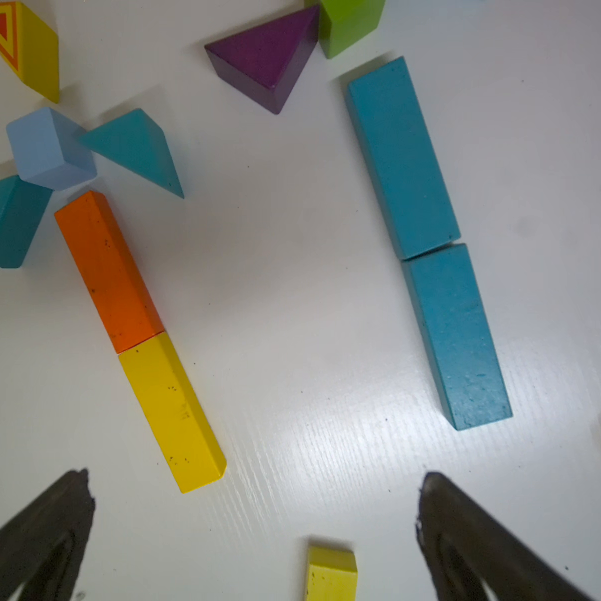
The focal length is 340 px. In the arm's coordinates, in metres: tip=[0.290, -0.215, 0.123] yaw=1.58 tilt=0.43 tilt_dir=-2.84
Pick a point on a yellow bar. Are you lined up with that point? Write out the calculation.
Yellow bar: pixel (153, 368)
Going straight down, the gripper lands at: (277, 376)
Gap right in the picture ≈ -0.074 m
Gap up in the picture ≈ 0.006 m
Picture right, in the arm's axes = (cos(yaw), sin(yaw)) = (cos(1.58), sin(1.58)) = (-0.009, 1.000)
Picture up, in the arm's axes = (-sin(yaw), cos(yaw)) = (-1.000, -0.009)
Move = gap right · picture right + gap up · picture up = -0.074 · (-0.009, 1.000) + 0.006 · (-1.000, -0.009) = (-0.005, -0.074) m
New position = tip + move = (0.290, -0.215) + (-0.005, -0.074) = (0.285, -0.289) m
Distance to move = √((-0.005)² + (-0.074)²) = 0.074 m
Lined up (within 0.02 m)? 0.074 ≥ 0.02, so no
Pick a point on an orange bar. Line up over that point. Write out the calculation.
Orange bar: pixel (86, 220)
Going straight down, the gripper lands at: (277, 376)
Gap right in the picture ≈ -0.112 m
Gap up in the picture ≈ 0.089 m
Picture right, in the arm's axes = (cos(yaw), sin(yaw)) = (cos(1.58), sin(1.58)) = (-0.009, 1.000)
Picture up, in the arm's axes = (-sin(yaw), cos(yaw)) = (-1.000, -0.009)
Move = gap right · picture right + gap up · picture up = -0.112 · (-0.009, 1.000) + 0.089 · (-1.000, -0.009) = (-0.088, -0.113) m
New position = tip + move = (0.290, -0.215) + (-0.088, -0.113) = (0.202, -0.328) m
Distance to move = √((-0.088)² + (-0.113)²) = 0.143 m
Lined up before the move (within 0.02 m)? 0.143 ≥ 0.02, so no
